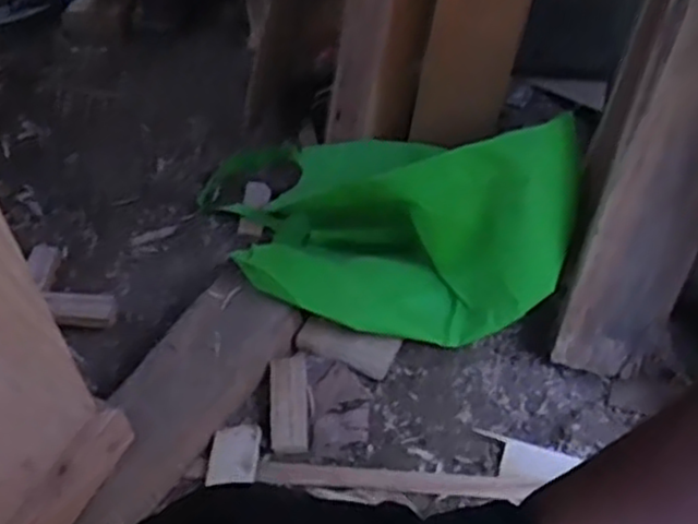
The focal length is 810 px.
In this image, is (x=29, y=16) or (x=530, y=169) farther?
(x=29, y=16)

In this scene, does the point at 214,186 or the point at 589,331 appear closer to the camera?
the point at 589,331

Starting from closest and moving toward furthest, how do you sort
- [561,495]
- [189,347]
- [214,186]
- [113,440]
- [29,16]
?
[561,495], [113,440], [189,347], [214,186], [29,16]

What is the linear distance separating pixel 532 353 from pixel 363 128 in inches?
16.82

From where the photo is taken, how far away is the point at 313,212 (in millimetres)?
1133

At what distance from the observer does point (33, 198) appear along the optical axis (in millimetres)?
1261

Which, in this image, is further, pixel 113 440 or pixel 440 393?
pixel 440 393

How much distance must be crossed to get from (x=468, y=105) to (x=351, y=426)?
0.491m

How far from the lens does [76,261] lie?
1.174 meters

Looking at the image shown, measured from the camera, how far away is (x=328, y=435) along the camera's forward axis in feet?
3.152

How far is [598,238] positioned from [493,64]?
0.960 ft

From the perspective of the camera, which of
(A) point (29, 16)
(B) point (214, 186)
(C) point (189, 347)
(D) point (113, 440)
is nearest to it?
(D) point (113, 440)

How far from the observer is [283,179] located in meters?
1.297

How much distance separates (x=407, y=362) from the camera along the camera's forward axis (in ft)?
3.389

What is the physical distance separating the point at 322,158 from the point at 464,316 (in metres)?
0.305

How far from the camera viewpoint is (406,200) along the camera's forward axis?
102.1 cm

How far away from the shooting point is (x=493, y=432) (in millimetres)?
967

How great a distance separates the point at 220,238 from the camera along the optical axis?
3.964 ft

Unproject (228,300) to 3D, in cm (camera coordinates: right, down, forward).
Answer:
(-15.0, 4.8, 101.3)

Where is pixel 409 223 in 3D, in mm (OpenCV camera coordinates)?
(78, -50, 1048)

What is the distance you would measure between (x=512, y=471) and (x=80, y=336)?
568 millimetres

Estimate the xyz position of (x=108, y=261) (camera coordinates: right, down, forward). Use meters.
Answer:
(-0.344, -0.001, 1.171)

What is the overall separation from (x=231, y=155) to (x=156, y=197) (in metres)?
0.143
